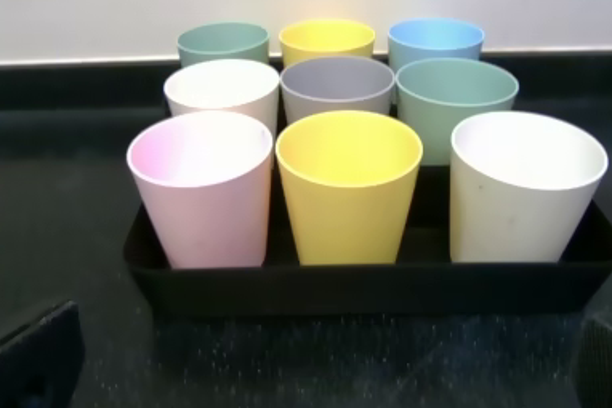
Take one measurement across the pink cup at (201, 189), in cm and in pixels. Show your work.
Actual size ≈ 7.1 cm
Opposite edges: (138, 189), (268, 189)
Size in pixels = 268 - 138 = 130 px
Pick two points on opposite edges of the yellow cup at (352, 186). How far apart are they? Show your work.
Actual size ≈ 7.1 cm
Opposite edges: (285, 188), (414, 185)
Size in pixels = sqrt((414 - 285)^2 + (188 - 185)^2) = 129 px
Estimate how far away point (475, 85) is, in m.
0.395
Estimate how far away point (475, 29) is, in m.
0.453
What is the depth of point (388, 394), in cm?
26.4
